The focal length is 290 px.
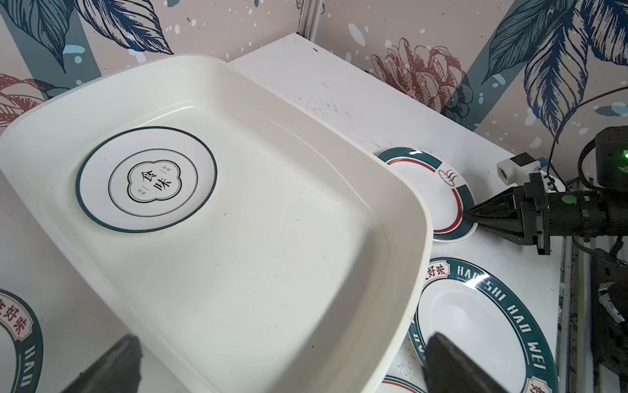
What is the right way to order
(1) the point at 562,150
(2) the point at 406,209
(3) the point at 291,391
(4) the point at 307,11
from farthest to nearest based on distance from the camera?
(4) the point at 307,11, (1) the point at 562,150, (2) the point at 406,209, (3) the point at 291,391

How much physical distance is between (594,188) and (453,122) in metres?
0.303

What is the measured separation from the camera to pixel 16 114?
35.3cm

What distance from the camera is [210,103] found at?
49.6cm

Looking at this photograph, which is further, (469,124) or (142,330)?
(469,124)

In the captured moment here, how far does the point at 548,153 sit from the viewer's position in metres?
0.699

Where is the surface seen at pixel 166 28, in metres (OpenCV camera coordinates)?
(-0.262, -0.280, 0.479)

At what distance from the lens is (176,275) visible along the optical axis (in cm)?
33.4

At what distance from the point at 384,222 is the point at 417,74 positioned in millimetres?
470

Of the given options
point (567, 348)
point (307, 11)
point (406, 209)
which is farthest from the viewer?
point (307, 11)

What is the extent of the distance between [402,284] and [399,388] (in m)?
0.097

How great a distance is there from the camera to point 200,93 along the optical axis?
0.484 metres

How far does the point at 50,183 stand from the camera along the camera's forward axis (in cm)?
33.3

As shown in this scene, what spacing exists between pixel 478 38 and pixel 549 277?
0.446 meters

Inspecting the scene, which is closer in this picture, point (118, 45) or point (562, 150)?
point (118, 45)

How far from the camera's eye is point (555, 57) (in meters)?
0.595

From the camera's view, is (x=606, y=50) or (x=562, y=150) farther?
(x=562, y=150)

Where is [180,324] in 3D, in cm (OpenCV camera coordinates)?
(-14.5, 12.8, 30.8)

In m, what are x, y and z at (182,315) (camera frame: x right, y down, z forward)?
(-0.145, 0.121, 0.313)

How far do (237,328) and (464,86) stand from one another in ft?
2.252

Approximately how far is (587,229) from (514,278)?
107mm

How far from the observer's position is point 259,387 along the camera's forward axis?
0.299m

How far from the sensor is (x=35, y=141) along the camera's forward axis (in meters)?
0.312
